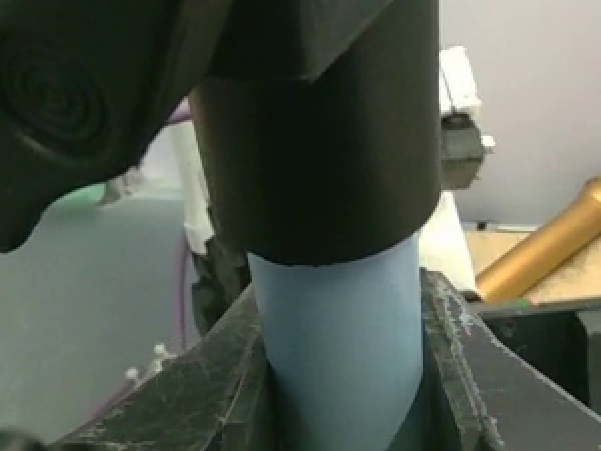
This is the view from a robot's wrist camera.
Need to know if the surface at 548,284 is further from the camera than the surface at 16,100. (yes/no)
Yes

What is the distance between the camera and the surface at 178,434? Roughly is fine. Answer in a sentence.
In this image, the depth of the surface at 178,434 is roughly 3 in.

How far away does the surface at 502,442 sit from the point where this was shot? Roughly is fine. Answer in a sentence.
The depth of the surface at 502,442 is 3 in.

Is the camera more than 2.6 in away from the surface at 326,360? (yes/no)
Yes

